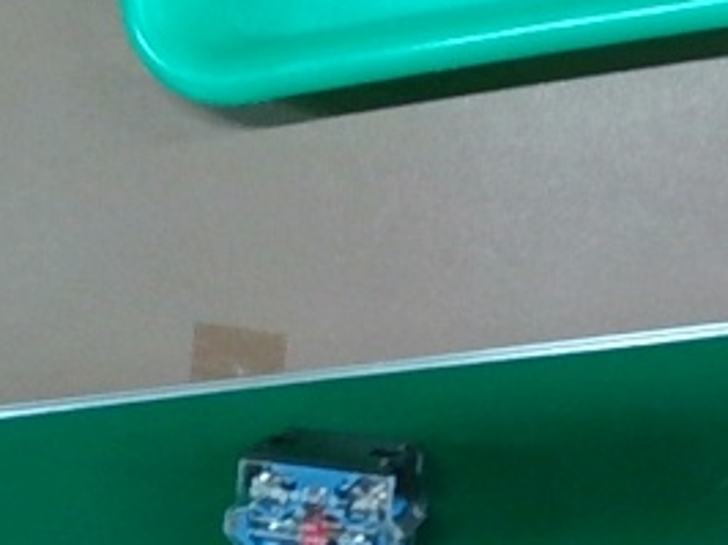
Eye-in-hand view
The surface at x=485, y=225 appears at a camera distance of 0.308 m.
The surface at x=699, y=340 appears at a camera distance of 0.225 m.
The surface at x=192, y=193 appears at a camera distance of 0.335 m.
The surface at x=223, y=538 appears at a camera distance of 0.259 m.
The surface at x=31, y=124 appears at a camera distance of 0.350 m.
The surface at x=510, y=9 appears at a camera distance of 0.294 m.
